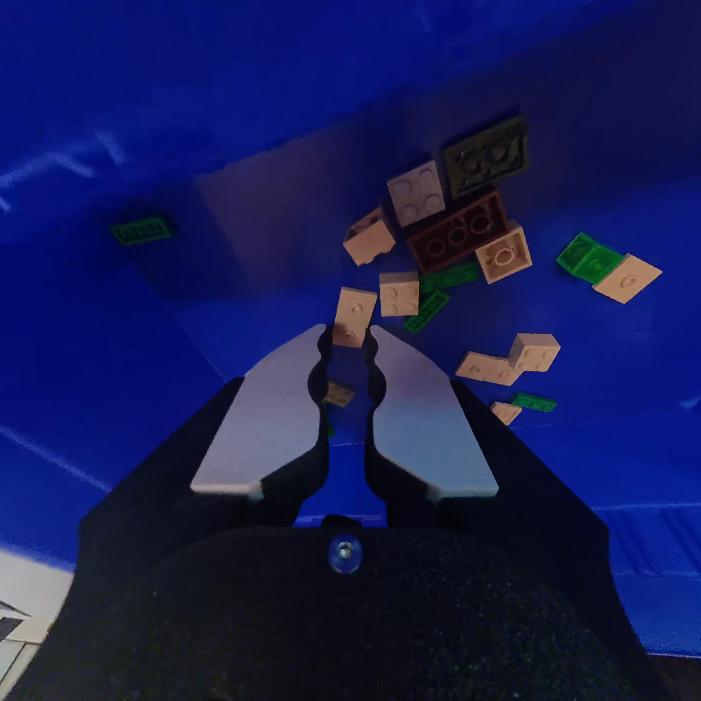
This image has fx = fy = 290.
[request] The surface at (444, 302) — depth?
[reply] 128 millimetres
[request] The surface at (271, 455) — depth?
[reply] 69 millimetres
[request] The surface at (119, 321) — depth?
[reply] 128 millimetres
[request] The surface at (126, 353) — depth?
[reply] 129 millimetres
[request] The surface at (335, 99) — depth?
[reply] 83 millimetres
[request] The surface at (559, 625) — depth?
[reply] 42 millimetres
